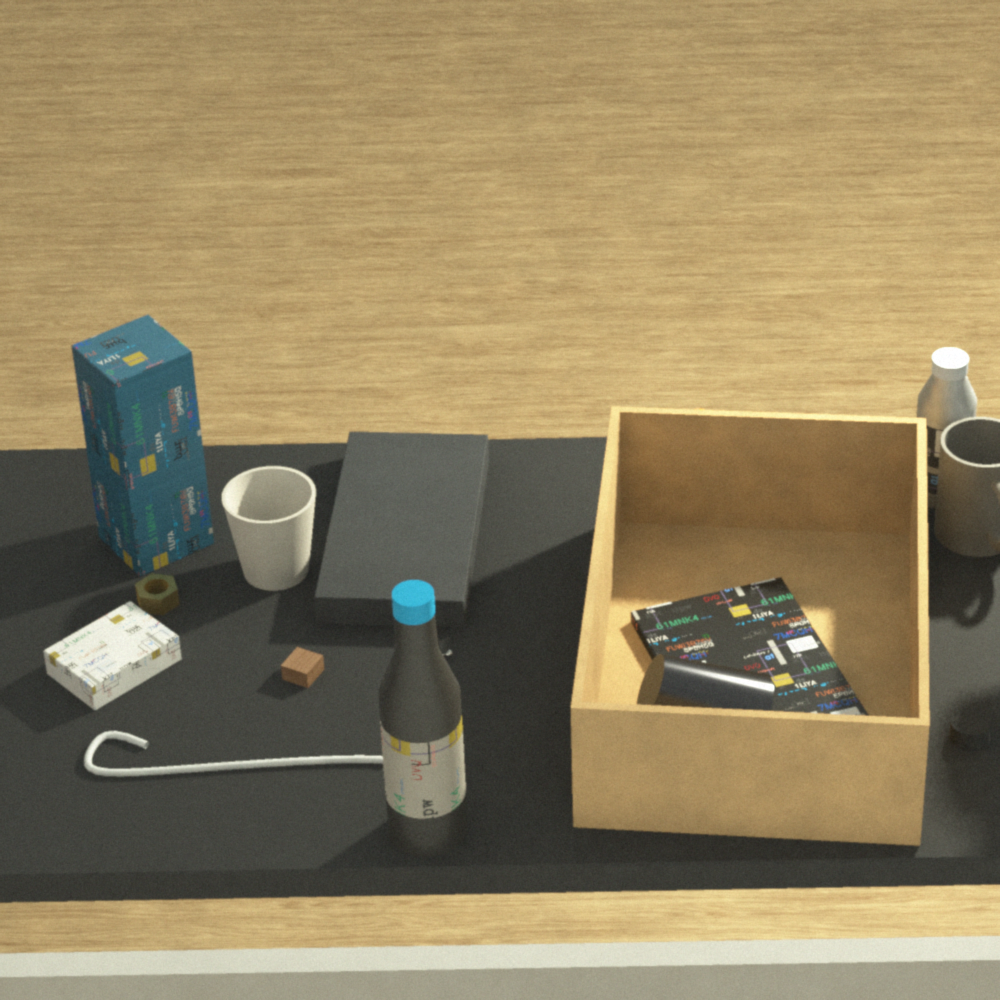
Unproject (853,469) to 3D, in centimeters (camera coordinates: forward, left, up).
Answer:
(243.4, -29.5, 2.5)

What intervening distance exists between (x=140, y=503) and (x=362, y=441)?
0.759 ft

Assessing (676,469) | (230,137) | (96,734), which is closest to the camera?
(96,734)

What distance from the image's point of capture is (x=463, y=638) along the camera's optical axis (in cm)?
238.4

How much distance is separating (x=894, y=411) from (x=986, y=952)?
2042mm

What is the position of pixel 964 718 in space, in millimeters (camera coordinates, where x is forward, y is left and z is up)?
(2262, -361, -170)

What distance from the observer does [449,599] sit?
238.0cm

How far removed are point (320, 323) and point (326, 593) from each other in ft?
5.330

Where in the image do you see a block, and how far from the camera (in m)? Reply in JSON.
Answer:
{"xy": [302, 667], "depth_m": 2.339}

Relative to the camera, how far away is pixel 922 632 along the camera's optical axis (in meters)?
2.187

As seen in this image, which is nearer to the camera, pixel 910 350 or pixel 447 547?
pixel 447 547

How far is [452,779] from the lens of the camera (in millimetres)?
2147

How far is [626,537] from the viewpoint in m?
2.479

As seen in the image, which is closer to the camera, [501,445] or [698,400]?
[501,445]

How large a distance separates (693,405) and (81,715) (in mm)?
1617

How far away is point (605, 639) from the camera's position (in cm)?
236.7

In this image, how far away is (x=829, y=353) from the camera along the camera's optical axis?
388.5 centimetres

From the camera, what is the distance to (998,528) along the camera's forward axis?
95.76 inches
